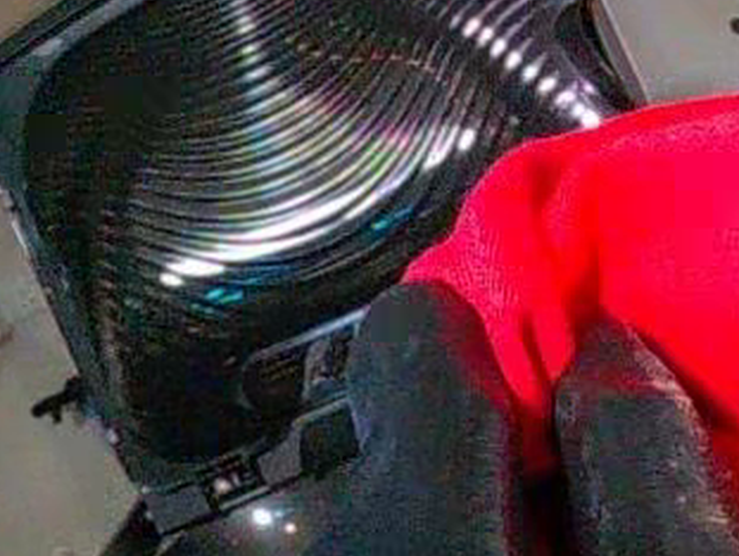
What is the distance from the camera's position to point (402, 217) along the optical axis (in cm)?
68.4

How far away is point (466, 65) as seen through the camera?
652 mm

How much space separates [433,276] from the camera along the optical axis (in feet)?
0.32

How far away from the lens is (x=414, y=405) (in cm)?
7.5

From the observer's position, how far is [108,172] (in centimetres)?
71.5

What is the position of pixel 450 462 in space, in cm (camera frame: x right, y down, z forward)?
(0.6, 1.3, 6.8)

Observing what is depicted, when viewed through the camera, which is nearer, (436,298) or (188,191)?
(436,298)

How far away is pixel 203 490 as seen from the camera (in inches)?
29.67

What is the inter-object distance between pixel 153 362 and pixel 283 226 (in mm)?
141

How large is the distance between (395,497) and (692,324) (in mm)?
37

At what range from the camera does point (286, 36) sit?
2.222 ft

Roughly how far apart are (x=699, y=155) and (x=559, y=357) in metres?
0.03

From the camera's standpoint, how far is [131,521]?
0.82 meters

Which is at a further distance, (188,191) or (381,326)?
(188,191)

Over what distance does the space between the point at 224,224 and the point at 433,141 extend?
6.49 inches

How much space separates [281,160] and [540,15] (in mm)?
206

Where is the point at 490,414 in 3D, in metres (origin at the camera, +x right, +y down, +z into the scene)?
(0.009, 0.010, 0.073)

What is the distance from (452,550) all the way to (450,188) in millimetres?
613

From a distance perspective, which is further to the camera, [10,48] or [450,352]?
[10,48]

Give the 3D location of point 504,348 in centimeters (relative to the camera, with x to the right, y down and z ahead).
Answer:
(1.2, 0.6, 8.7)

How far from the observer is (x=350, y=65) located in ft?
2.21
